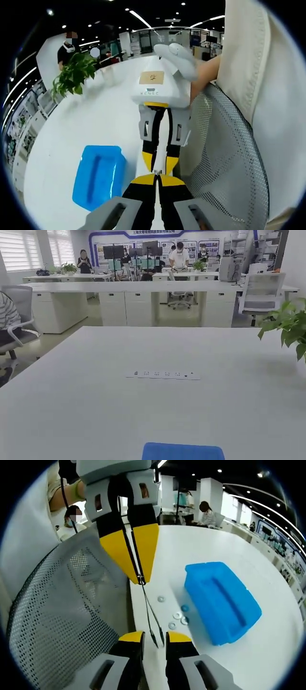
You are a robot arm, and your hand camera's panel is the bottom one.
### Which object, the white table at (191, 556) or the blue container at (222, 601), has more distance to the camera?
The white table.

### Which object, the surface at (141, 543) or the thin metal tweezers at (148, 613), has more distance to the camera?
The thin metal tweezers at (148, 613).

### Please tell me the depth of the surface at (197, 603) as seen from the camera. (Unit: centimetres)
17.8 cm.

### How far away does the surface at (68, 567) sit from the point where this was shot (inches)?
4.8 in.

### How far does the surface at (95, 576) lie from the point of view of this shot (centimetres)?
17.9 cm.

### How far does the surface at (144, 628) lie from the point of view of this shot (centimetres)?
16.1 cm.

